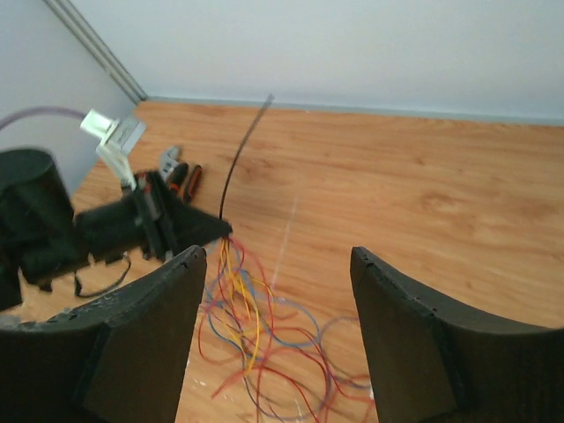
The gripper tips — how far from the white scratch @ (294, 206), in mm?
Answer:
It measures 406mm.
